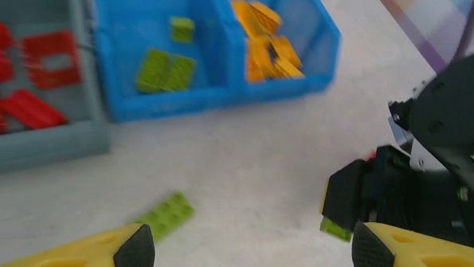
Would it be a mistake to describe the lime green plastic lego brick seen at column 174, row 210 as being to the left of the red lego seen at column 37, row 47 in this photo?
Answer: yes
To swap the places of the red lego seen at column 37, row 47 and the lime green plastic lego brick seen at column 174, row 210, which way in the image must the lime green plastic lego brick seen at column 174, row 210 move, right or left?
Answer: left
